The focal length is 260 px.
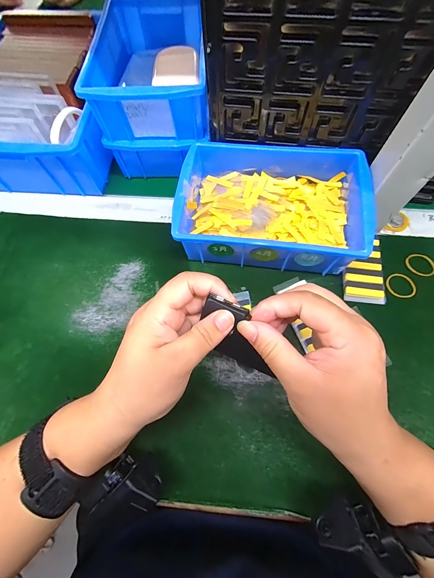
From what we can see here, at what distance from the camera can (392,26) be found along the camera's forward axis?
189 mm

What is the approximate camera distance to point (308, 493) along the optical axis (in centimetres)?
22.3

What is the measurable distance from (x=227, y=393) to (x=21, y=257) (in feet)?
0.988

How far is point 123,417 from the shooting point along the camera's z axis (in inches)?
6.28

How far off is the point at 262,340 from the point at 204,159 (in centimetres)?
25.2

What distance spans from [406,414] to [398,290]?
129mm

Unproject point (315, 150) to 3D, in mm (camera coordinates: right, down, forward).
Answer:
(111, -158, 293)

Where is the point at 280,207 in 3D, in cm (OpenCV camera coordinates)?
(7.6, -9.7, 30.7)

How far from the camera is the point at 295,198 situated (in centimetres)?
31.2

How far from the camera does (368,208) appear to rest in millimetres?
258

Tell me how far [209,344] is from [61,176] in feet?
1.014

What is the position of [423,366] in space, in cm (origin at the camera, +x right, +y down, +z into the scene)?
(20.6, 7.7, 25.9)

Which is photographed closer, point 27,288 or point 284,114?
point 284,114

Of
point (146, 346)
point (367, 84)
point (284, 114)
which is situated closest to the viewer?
point (146, 346)

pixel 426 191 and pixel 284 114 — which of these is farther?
pixel 426 191

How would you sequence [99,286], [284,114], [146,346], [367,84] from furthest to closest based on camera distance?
[99,286] > [284,114] > [367,84] > [146,346]

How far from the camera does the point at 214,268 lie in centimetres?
31.9

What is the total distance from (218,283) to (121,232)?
205 millimetres

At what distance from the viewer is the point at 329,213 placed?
0.296 metres

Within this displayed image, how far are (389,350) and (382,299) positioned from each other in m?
0.055

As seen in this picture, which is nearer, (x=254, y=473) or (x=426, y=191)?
(x=254, y=473)

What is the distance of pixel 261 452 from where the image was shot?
0.239m

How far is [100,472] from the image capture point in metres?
0.189
